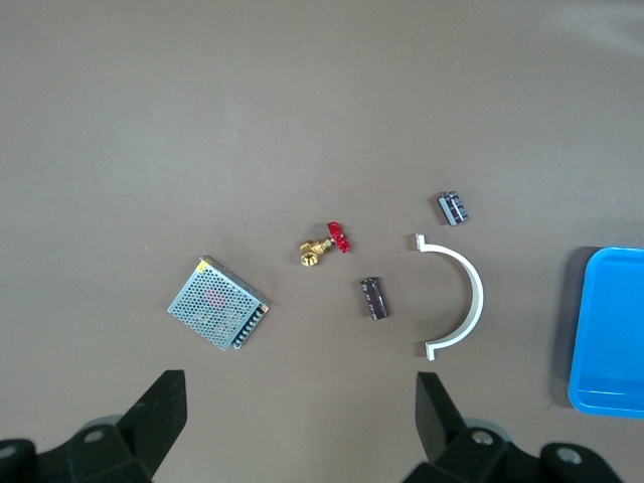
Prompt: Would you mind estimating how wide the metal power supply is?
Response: Just about 12.4 cm.

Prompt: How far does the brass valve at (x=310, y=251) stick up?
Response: I'd say 4.6 cm.

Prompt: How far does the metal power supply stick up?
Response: Its top is 3.5 cm up.

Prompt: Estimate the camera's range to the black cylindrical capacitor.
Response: 60.3 cm.

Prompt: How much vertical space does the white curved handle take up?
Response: It stands 2.9 cm high.

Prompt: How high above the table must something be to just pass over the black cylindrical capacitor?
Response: Its top is 2.2 cm up.

